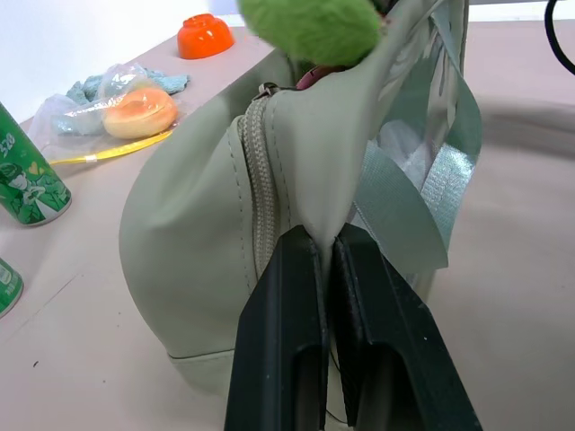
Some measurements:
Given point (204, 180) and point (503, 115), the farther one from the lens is point (503, 115).
